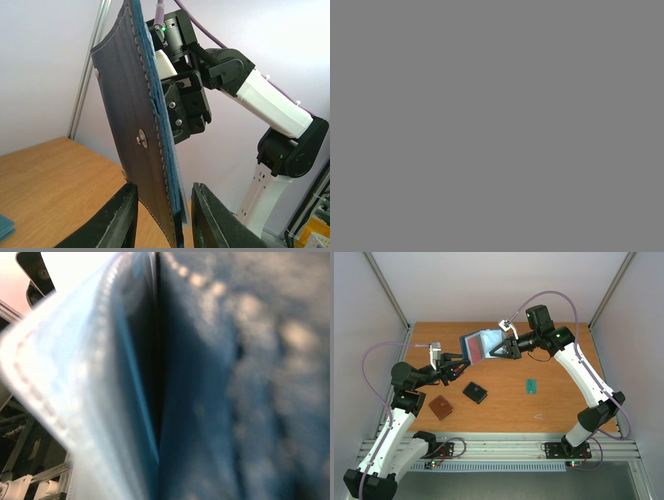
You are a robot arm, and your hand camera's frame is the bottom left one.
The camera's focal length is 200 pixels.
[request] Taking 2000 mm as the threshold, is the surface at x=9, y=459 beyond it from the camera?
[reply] yes
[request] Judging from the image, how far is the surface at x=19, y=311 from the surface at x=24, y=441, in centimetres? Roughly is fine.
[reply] 309 cm
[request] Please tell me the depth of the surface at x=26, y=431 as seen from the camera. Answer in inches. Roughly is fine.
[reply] 121 in
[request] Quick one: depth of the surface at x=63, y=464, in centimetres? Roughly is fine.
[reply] 82 cm
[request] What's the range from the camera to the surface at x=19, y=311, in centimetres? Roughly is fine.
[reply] 64 cm
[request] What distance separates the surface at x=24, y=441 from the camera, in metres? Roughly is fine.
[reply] 2.99 m
